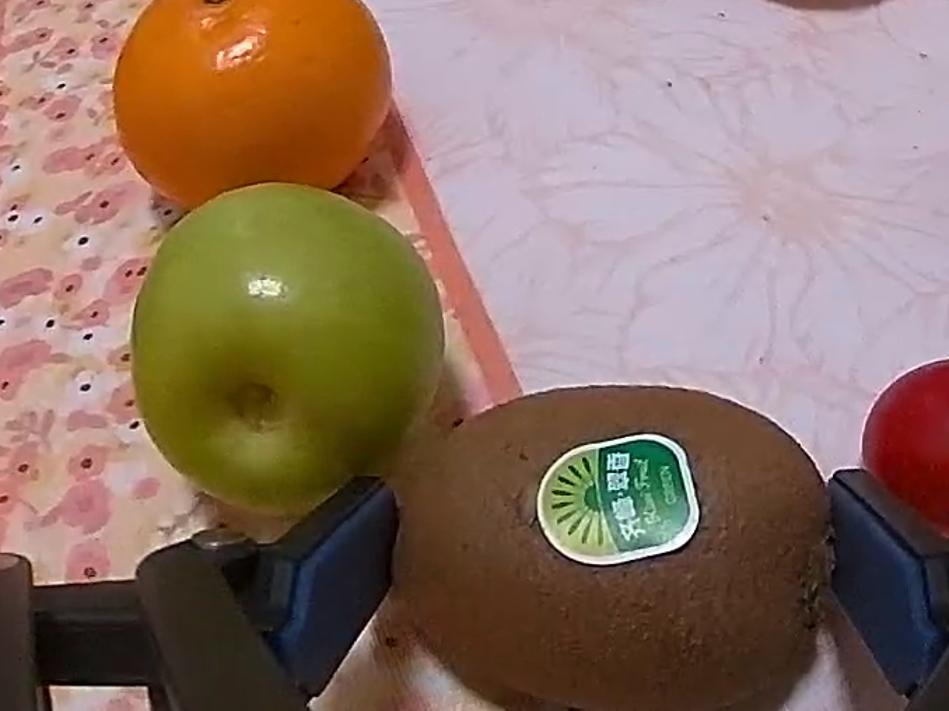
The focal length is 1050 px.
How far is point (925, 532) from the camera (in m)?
0.12
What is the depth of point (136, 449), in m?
0.18
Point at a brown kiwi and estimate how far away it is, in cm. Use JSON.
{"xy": [612, 547], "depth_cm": 12.8}
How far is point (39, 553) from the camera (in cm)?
16.9
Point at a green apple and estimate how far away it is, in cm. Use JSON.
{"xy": [286, 343], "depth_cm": 14.9}
